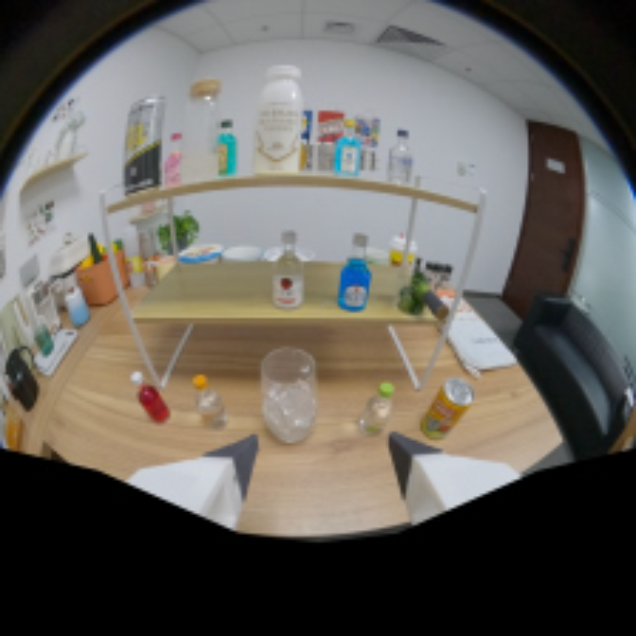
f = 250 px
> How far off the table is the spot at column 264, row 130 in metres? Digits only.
0.38
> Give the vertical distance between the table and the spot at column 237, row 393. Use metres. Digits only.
0.00
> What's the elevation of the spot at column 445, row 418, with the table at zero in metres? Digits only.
0.06
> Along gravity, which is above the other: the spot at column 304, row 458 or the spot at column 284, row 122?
spot at column 284, row 122
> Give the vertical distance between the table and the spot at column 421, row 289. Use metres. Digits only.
0.20
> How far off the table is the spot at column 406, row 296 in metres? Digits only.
0.18
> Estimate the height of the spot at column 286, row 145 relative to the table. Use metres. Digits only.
0.36
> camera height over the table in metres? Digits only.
0.33
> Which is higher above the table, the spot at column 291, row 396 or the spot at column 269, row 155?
spot at column 269, row 155
